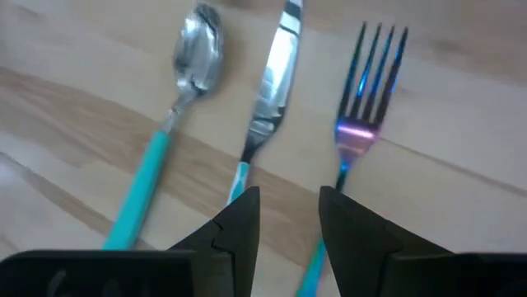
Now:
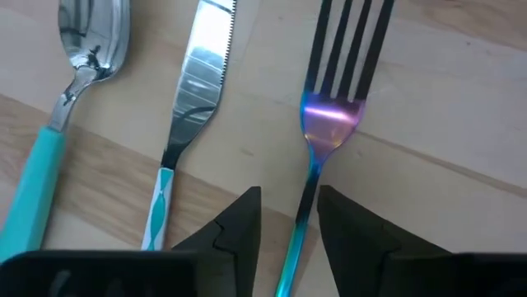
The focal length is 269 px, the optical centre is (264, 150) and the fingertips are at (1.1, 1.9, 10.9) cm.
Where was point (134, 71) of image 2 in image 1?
[223, 93]
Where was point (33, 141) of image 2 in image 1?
[147, 141]
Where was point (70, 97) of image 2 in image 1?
[175, 110]
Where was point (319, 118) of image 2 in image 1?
[348, 133]
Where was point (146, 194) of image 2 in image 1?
[227, 182]
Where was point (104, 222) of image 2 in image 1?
[193, 201]
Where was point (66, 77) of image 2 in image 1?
[172, 96]
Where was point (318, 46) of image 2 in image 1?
[350, 78]
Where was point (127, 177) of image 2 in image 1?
[213, 169]
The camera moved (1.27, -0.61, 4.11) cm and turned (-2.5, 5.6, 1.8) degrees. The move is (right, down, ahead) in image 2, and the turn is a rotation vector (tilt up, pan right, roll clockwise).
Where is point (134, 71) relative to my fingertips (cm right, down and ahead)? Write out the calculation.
In image 1: (223, 93)
Lens distortion: small
With the camera's turn undone = (223, 93) rotated by (2.5, -5.6, -1.8) degrees = (193, 81)
Disparity in x = 193 − 134 = 59 px
Pixels from centre = 193 − 264 = -71 px
Depth = (focal length × move right − pixels from centre × move ahead) ÷ disparity = (269 × 1.27 − (-71) × 4.11) ÷ 59 = (341.63 − (-291.81)) ÷ 59 = 633.44 ÷ 59 = 10.7 cm
Right of the camera = (x − centre x) × depth ÷ focal length = (134 − 264) × 10.7 ÷ 269 = -5.2 cm
Down from the camera = (y − centre y) × depth ÷ focal length = (71 − 150) × 10.7 ÷ 269 = -3.1 cm
Offset = (right, down, depth) − fingertips = (-5.2, -3.1, 10.7) − (1.1, 1.9, 10.9) = (-6.3, -5.0, -0.2) cm
Would closing now pinch that exact spot? no
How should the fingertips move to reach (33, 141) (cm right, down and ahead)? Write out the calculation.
In image 1: (147, 141)
Lens distortion: small
With the camera's turn undone = (147, 141) rotated by (2.5, -5.6, -1.8) degrees = (114, 133)
Disparity in x = 114 − 33 = 81 px
Pixels from centre = 114 − 264 = -150 px
Depth = (focal length × move right − pixels from centre × move ahead) ÷ disparity = (269 × 1.27 − (-150) × 4.11) ÷ 81 = (341.63 − (-616.5)) ÷ 81 = 958.13 ÷ 81 = 11.8 cm
Right of the camera ≈ -10.3 cm
Down from the camera ≈ -0.4 cm
Offset = (right, down, depth) − fingertips = (-10.3, -0.4, 11.8) − (1.1, 1.9, 10.9) = (-11.4, -2.3, 0.9) cm
Would closing now pinch that exact spot? no
